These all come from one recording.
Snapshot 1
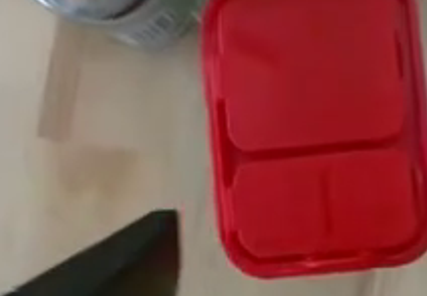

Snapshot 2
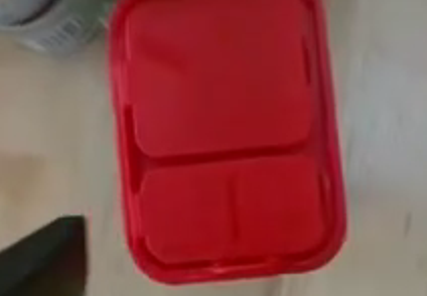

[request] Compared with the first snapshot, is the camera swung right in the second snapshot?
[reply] yes
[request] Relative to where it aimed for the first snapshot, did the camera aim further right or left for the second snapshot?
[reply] right
